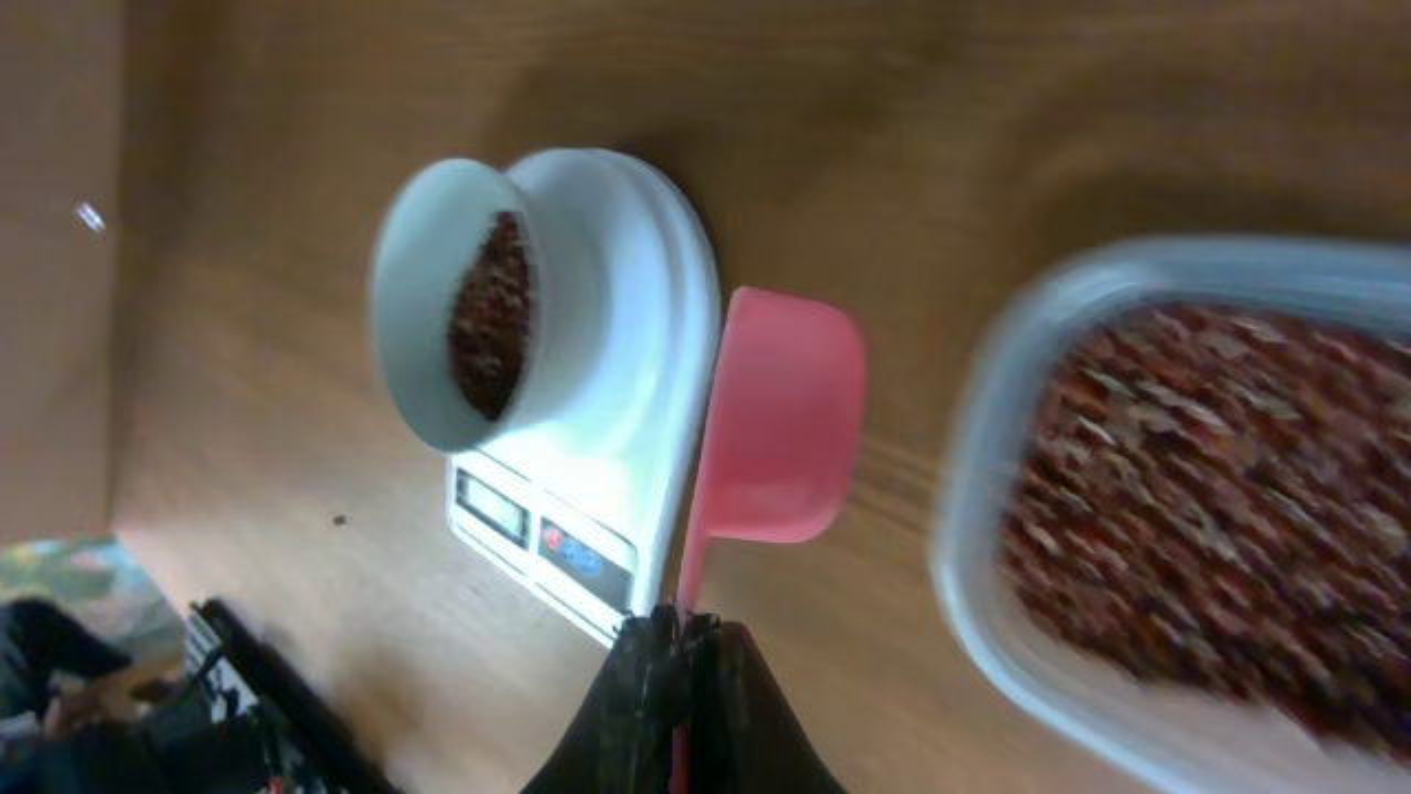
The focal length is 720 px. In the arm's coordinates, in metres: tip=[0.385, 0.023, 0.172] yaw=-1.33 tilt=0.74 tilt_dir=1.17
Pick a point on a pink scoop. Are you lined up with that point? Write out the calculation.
Pink scoop: pixel (777, 442)
Spot straight below the gripper: (949, 530)
Offset right in the image ≈ 0.001 m
Offset up in the image ≈ 0.028 m
Image right, in the arm's axes = (cos(yaw), sin(yaw)) = (cos(-1.33), sin(-1.33)) = (0.238, -0.971)
Image up, in the arm's axes = (-sin(yaw), cos(yaw)) = (0.971, 0.238)
Move = offset right × image right + offset up × image up = 0.001 × (0.238, -0.971) + 0.028 × (0.971, 0.238) = (0.027, 0.006) m
New position = tip + move = (0.385, 0.023) + (0.027, 0.006) = (0.412, 0.029) m
Length of the move = √(0.027² + 0.006²) = 0.028 m
Lined up (within 0.02 m)? 0.028 ≥ 0.02, so no
